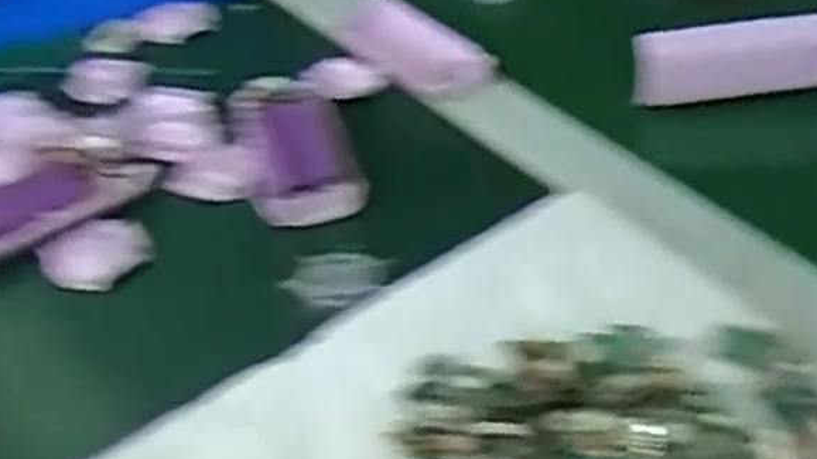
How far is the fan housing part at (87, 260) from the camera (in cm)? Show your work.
Opposite edges: (47, 279), (146, 229)
Real size ≈ 5.1 cm
Size in pixels = √((146 − 47)² + (279 − 229)²) = 111 px
Focal length ≈ 990 px
Depth = focal length × real size ÷ size in pixels = 990 × 5.1 ÷ 111 = 45.5 cm
